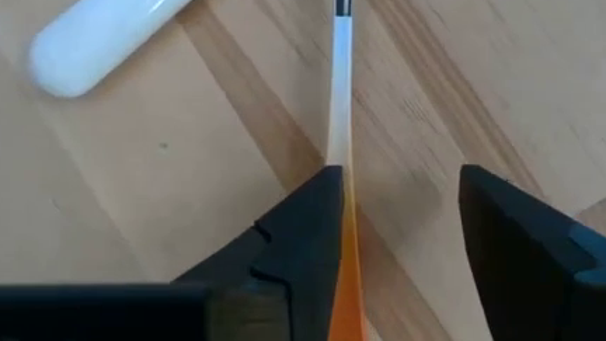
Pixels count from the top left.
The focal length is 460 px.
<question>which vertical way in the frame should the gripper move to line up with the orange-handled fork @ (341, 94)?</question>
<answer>up</answer>
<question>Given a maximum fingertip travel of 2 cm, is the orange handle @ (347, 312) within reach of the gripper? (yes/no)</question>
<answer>no</answer>
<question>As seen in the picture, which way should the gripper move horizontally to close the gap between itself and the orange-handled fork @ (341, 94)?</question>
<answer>left</answer>
